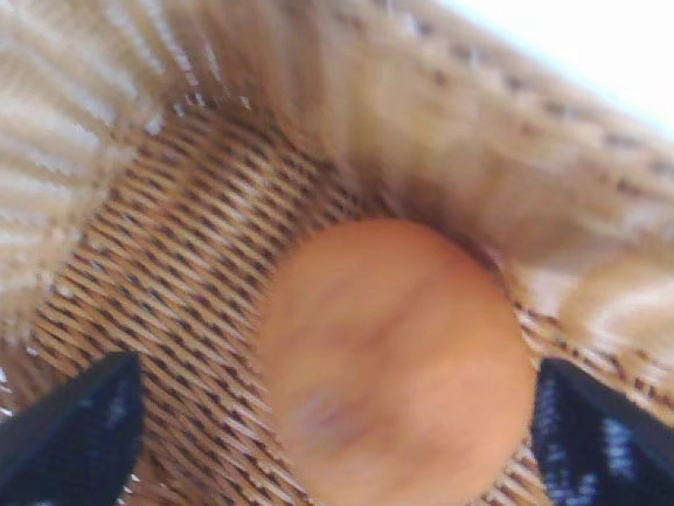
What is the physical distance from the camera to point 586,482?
0.10m

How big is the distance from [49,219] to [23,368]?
5.2cm

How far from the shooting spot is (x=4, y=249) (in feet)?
0.65

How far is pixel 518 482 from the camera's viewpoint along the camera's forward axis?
18.7cm

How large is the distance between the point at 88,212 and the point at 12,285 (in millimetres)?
35

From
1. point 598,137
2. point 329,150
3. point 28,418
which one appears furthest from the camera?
point 329,150

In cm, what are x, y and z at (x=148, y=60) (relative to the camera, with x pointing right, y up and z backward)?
(-6.1, 6.3, -19.5)

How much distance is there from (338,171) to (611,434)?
0.426 feet

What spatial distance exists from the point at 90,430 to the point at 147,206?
12.3cm

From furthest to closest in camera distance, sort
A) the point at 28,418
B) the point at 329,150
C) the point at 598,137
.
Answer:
1. the point at 329,150
2. the point at 598,137
3. the point at 28,418

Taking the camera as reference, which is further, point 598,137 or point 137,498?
point 137,498

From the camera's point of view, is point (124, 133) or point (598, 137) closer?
point (598, 137)

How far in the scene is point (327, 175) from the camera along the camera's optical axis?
20.5 centimetres

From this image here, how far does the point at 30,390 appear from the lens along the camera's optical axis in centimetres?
20.5

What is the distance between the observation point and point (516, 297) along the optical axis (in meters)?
0.19

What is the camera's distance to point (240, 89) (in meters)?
0.20

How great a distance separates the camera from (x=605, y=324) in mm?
179

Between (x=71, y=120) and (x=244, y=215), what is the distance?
0.203ft

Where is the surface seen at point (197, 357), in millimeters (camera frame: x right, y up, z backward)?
(-47, -35, -203)

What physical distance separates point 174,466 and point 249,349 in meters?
0.04

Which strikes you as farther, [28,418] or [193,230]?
[193,230]

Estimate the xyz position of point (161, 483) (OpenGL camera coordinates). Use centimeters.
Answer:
(-5.8, -7.6, -20.0)

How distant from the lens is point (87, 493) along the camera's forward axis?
0.10 meters
